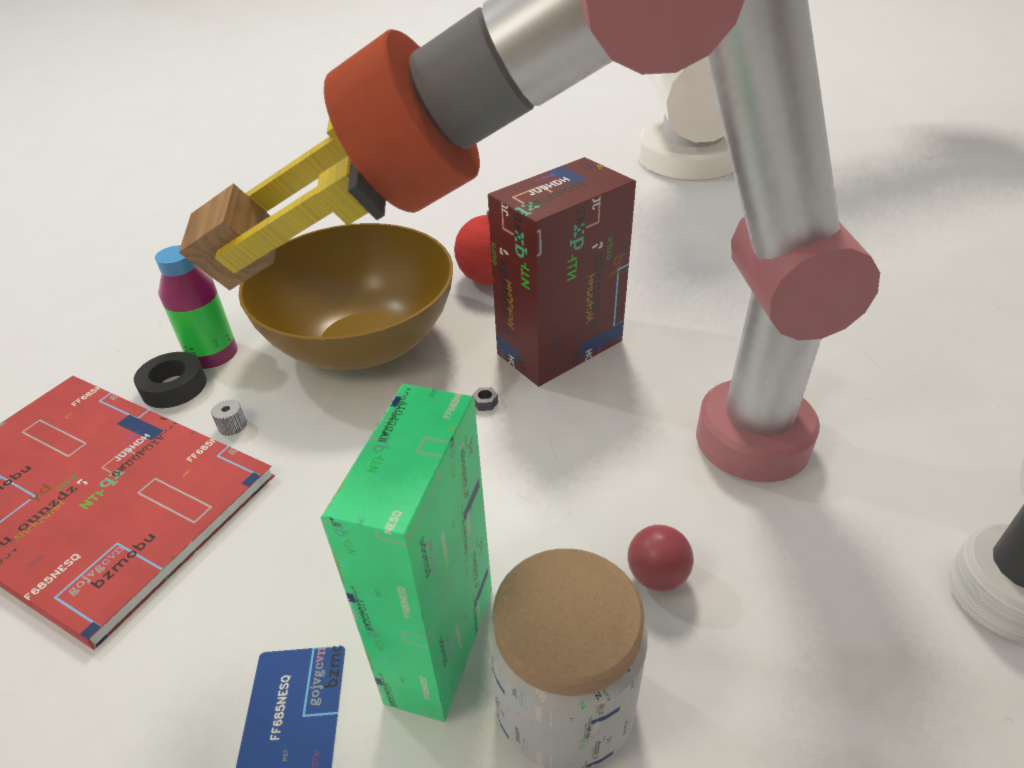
Operator: How far from the bowl near (350, 294) is pixel (643, 50)? (Unit: m) Number only.
Robot: 0.483
Operator: Depth estimate for the bottle near (194, 309), please. (Unit: m) Number only.
Robot: 0.624
Operator: Distance from pixel (437, 66) to the bottle near (194, 309)? (Unit: m) Number only.
Robot: 0.395
Operator: Given 0.25 metres, is the nut near (486, 395) nearer the camera than that? (yes/no)
Robot: no
Operator: Using depth, how far is the nut near (486, 395) from pixel (479, 589)? (Unit: m) Number only.
Robot: 0.215
